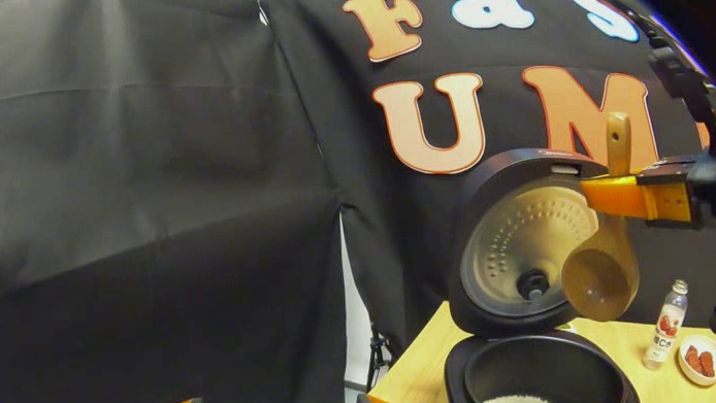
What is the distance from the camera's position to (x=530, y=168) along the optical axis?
291 mm

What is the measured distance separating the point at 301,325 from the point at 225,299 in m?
0.354

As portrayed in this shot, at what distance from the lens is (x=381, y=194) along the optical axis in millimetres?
1065

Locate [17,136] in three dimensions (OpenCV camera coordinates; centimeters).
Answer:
(-54.5, -17.6, 32.7)

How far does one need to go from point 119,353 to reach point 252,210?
1.520ft

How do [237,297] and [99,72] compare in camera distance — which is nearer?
[99,72]

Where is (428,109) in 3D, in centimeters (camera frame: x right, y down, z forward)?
(20.6, -29.2, 88.1)

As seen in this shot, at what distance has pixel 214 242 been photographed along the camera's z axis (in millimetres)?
627

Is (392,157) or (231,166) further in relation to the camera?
(392,157)

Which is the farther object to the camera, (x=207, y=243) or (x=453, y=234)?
(x=207, y=243)

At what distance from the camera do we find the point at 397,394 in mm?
472

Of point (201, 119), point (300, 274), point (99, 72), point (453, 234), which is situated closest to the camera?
point (453, 234)

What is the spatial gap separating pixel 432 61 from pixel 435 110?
16.7 cm

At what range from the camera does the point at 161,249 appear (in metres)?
0.516

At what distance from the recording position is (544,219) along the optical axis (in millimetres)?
326

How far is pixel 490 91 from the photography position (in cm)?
77.0

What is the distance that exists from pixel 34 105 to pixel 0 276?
359mm

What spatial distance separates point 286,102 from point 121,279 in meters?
0.796

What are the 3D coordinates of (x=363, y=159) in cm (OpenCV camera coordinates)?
(2.2, -15.4, 105.6)

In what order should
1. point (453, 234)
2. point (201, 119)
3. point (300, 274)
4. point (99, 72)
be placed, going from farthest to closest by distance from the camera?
point (300, 274) → point (201, 119) → point (99, 72) → point (453, 234)

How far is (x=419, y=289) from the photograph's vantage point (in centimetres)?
109.2

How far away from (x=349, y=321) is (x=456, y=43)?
3.640ft

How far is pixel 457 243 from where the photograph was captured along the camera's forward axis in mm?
333
